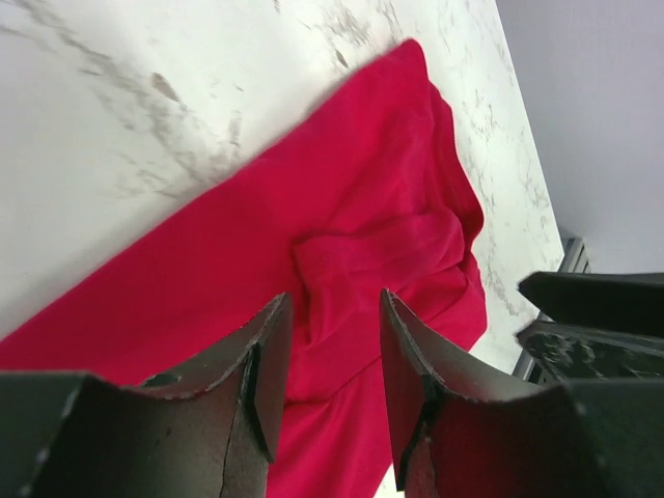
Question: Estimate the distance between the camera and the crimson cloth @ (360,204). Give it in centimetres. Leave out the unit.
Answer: 26

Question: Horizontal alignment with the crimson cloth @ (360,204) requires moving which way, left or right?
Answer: right

